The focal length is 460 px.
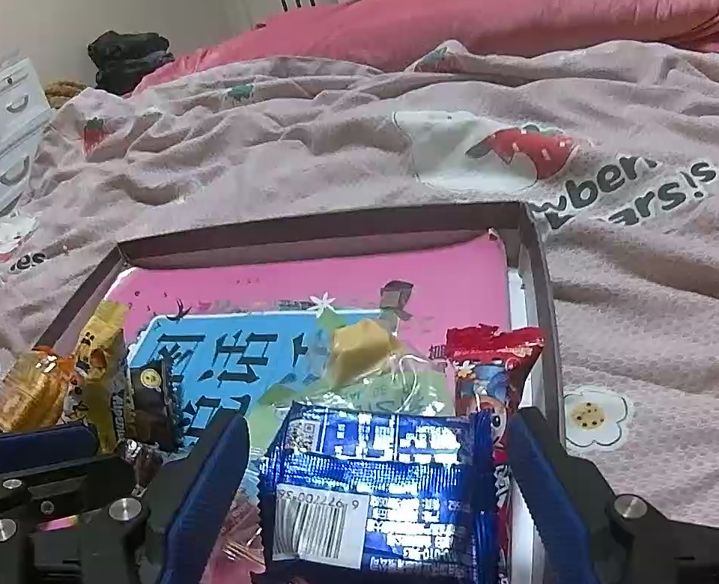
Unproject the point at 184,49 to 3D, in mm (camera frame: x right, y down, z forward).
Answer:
(-1106, -1506, 2439)

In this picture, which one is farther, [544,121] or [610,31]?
[610,31]

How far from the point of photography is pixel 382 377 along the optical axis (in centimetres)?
17.4

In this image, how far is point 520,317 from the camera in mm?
208

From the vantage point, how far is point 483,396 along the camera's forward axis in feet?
0.479

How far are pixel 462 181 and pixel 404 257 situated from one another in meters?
0.090

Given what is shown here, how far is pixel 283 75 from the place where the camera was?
0.565 meters

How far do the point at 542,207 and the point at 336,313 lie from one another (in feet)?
0.470

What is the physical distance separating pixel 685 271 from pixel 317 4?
3.280 metres

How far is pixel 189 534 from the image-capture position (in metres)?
0.074

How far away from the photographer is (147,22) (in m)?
2.095

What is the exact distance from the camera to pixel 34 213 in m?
0.527

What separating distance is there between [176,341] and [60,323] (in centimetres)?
9.8

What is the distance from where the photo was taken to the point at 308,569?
0.337 ft

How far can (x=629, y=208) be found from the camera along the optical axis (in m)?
0.232

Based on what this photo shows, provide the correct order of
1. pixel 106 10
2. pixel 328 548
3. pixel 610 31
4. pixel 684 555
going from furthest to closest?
pixel 106 10 → pixel 610 31 → pixel 328 548 → pixel 684 555

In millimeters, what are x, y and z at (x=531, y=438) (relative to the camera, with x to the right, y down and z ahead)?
(40, 34, 98)

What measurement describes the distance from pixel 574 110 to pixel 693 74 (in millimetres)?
175

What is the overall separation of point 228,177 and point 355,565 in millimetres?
381

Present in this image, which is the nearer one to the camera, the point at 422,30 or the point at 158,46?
the point at 422,30

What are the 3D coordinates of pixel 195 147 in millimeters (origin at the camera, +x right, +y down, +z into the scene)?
(-179, -157, 462)

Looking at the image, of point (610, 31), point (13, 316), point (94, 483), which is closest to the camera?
point (94, 483)

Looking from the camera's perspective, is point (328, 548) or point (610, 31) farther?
point (610, 31)
